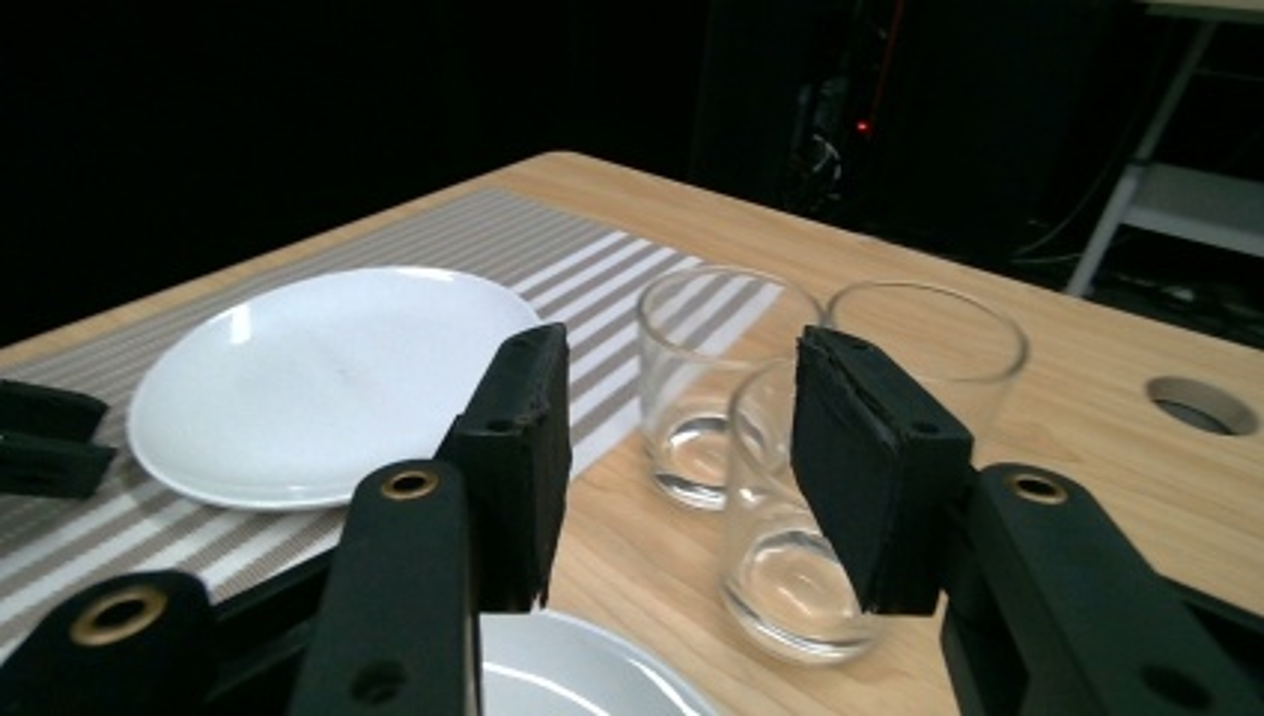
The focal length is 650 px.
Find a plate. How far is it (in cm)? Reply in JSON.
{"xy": [314, 389], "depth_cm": 33.8}
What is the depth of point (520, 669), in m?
0.204
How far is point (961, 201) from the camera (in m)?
1.607
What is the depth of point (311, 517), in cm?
27.5
